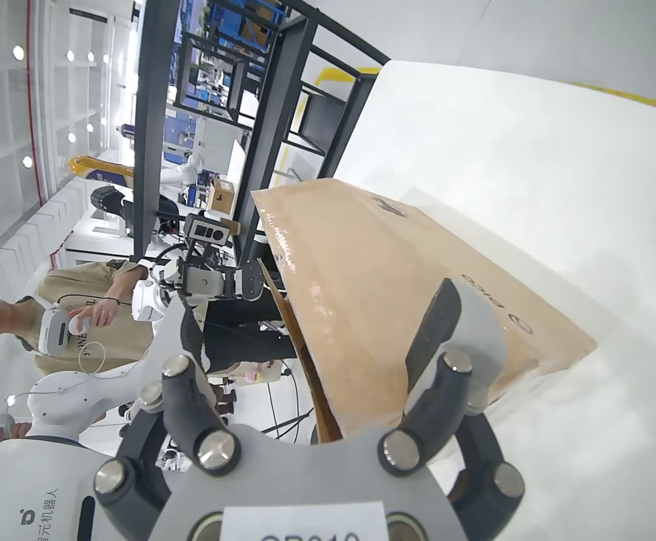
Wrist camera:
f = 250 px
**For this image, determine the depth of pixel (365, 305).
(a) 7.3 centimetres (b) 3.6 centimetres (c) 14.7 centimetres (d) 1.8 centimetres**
c

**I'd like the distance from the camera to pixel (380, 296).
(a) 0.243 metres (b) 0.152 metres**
b

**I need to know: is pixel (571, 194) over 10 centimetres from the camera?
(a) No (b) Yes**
b

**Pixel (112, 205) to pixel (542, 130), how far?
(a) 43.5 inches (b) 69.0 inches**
b

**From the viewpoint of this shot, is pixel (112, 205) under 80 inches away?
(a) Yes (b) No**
a

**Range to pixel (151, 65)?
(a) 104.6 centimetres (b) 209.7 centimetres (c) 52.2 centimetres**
c

